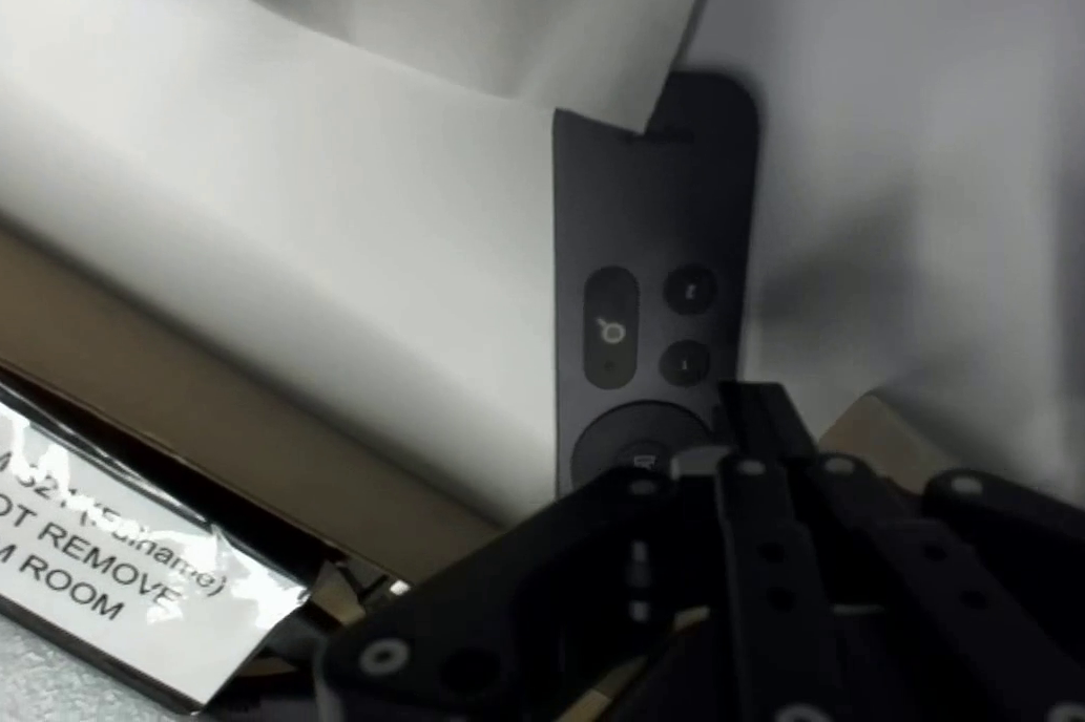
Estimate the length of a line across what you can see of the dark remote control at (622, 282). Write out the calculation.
Real size ~ 4.5 cm
Edges: (555, 283), (743, 281)
Apparent size = sqrt((743 - 555)**2 + (283 - 281)**2) = 188 px
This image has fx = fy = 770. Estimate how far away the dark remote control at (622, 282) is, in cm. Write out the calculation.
Depth = focal length * real size / apparent size = 770 * 4.5 / 188 = 18.4 cm
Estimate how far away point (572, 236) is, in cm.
17.7
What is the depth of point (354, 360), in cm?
19.0
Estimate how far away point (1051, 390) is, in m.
0.21
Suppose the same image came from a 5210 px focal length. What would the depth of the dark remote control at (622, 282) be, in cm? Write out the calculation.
Depth = focal length * real size / apparent size = 5210 * 4.5 / 188 = 124.7 cm
